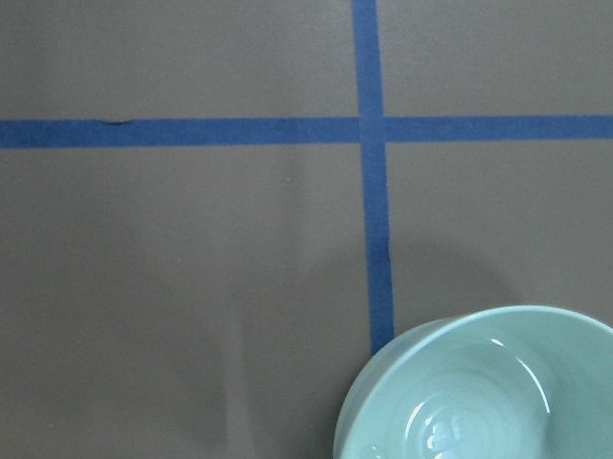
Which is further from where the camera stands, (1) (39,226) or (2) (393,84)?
(2) (393,84)

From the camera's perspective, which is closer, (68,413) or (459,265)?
(68,413)

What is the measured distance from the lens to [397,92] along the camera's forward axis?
0.626 ft

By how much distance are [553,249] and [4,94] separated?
217 mm

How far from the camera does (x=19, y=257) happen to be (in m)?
0.167

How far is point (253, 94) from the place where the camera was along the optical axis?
0.181 meters

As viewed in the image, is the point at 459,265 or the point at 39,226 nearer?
the point at 39,226

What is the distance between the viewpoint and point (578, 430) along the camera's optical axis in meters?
0.184

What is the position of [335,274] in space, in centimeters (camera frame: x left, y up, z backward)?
(-1.1, -1.7, -18.6)

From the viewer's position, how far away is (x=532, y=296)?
20.1cm

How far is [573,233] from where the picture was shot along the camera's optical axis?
0.204m

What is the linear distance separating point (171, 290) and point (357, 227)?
7.4 cm

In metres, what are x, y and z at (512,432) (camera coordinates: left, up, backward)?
(-0.082, -0.080, -0.193)

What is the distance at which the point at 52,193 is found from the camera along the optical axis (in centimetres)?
16.9

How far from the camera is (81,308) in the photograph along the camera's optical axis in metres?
0.171

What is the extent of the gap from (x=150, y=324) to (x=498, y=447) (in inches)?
5.63

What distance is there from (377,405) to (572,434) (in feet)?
0.251

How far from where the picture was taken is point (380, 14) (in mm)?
190

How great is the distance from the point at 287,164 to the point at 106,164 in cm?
6.5

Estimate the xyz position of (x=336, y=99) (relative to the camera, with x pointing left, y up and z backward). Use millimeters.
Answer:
(-12, 50, -187)

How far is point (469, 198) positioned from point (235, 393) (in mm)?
119
